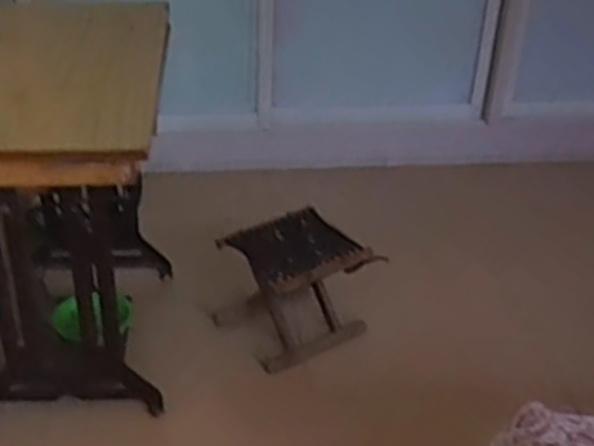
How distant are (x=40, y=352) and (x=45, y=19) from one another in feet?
2.517

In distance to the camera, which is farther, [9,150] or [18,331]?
[18,331]

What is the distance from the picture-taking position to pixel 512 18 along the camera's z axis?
2.699 metres

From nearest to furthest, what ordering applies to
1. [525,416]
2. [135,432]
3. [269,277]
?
[525,416] → [135,432] → [269,277]

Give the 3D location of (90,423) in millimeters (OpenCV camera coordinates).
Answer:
(-471, 458, 1837)

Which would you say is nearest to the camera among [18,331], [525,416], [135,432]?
[525,416]

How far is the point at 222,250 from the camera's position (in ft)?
6.968

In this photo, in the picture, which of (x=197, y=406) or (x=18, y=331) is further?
(x=197, y=406)

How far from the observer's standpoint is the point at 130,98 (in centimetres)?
151.0

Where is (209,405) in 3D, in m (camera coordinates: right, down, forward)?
(-0.210, 0.437, 1.941)

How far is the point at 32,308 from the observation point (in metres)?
1.670

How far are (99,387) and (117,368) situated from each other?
69 millimetres

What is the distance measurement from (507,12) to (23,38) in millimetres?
1661

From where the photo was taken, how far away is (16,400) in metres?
1.827

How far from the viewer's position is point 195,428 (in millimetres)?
1896

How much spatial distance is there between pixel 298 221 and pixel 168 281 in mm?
396

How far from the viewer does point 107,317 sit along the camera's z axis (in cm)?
171.6

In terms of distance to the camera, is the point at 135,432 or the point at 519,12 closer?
the point at 135,432

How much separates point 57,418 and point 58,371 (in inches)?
4.74

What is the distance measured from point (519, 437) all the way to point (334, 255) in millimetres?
869

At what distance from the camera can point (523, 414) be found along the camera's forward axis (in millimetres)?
1287

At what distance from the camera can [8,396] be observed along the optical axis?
180.3cm

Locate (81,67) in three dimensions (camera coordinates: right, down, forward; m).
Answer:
(-0.440, -0.317, 1.666)
